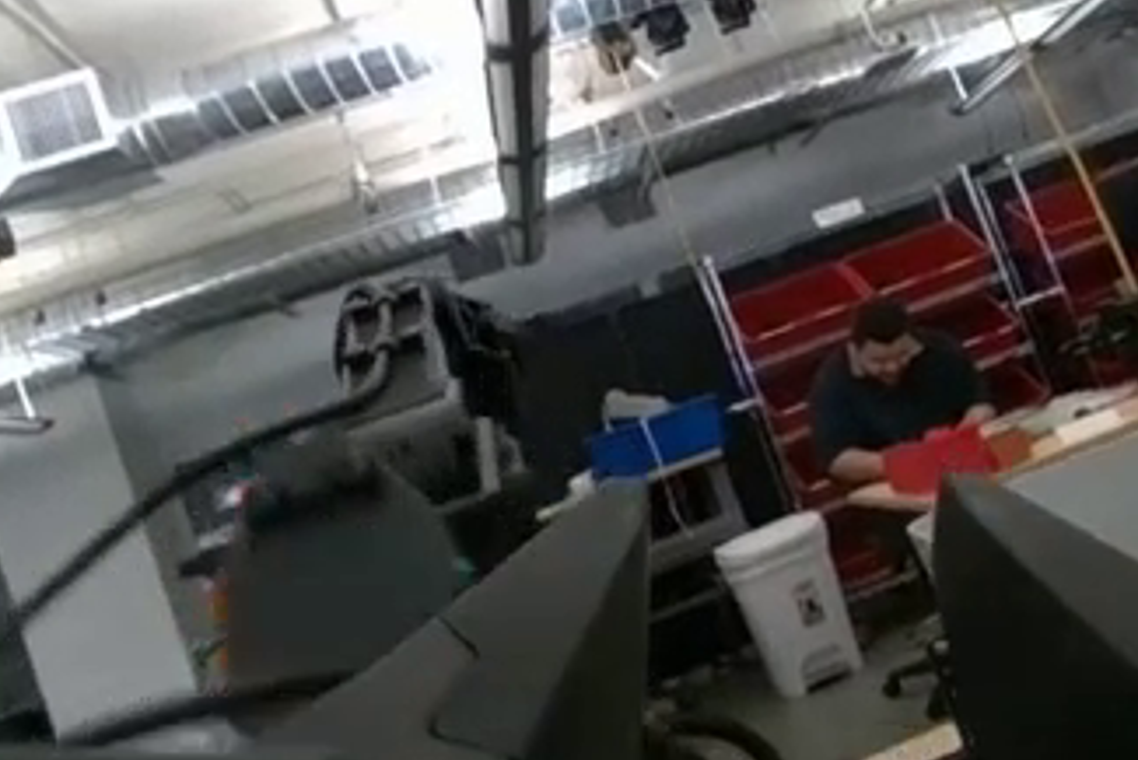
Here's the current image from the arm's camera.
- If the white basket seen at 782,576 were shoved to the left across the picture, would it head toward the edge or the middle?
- The middle.
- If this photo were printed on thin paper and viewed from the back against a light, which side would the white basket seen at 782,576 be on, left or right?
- Left.
